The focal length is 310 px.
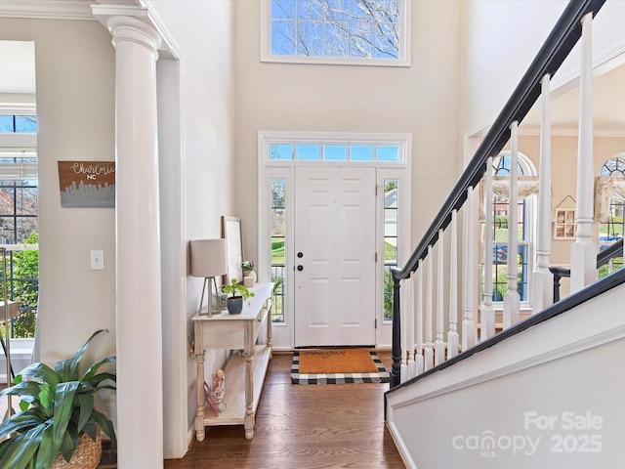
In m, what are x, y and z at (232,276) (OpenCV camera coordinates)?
(-0.72, 0.38, 2.84)

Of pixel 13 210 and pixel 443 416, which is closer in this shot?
pixel 443 416

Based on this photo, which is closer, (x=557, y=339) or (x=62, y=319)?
(x=557, y=339)

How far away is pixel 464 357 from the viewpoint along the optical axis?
3.91 feet

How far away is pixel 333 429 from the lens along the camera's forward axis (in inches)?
84.7

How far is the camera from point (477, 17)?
10.6ft

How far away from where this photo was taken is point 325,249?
354cm

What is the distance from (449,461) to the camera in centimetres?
129

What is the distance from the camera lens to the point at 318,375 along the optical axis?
293 cm

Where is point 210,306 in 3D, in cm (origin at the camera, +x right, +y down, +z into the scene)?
(-66, 46, 201)

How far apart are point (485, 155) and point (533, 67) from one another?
0.30m

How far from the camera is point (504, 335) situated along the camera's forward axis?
0.97 meters

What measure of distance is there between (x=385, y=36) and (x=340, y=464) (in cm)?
406

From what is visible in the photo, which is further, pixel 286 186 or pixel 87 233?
pixel 286 186

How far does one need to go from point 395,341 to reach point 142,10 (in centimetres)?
230

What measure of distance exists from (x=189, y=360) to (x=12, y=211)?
2030 millimetres

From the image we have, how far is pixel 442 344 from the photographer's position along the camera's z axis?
1538 mm

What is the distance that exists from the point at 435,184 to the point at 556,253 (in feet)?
5.70

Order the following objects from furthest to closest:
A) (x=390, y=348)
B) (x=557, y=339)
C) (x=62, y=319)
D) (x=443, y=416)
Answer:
1. (x=390, y=348)
2. (x=62, y=319)
3. (x=443, y=416)
4. (x=557, y=339)

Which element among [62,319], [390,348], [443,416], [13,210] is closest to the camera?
[443,416]

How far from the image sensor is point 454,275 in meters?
1.45

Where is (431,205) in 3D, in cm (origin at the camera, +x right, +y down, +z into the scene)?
(136, -33, 358)

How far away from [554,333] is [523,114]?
0.67 metres
